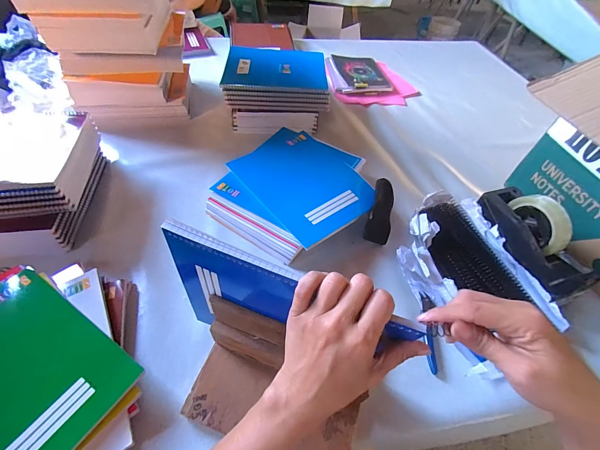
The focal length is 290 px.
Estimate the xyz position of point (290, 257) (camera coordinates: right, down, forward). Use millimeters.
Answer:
(-17, 56, 497)

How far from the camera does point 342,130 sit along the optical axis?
2.464 feet

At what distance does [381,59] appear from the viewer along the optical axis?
1018mm

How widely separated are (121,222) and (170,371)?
0.971ft

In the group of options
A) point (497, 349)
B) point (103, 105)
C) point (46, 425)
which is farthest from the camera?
point (103, 105)

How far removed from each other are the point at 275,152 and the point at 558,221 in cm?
49.5

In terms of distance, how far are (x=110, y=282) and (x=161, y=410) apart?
0.20m

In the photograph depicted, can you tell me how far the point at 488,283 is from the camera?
0.47 metres

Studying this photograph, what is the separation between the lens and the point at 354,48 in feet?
3.44

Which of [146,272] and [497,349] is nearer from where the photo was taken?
[497,349]

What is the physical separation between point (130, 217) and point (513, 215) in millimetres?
687

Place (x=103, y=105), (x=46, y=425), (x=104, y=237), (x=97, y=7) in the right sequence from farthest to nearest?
(x=103, y=105), (x=97, y=7), (x=104, y=237), (x=46, y=425)

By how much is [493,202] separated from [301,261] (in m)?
0.35

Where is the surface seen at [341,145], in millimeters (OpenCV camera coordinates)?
(102, -196, 717)

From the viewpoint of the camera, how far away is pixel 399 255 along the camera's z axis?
1.596ft

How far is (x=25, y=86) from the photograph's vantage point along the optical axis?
26.90 inches

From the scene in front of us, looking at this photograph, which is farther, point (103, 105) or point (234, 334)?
point (103, 105)

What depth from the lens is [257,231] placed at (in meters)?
0.51

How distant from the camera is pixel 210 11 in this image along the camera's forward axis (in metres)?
1.70

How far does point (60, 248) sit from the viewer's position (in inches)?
18.89

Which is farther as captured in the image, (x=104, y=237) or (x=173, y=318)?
(x=104, y=237)

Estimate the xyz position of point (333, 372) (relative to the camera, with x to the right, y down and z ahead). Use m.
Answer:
(0.026, 0.112, 0.220)

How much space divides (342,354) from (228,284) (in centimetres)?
14.9
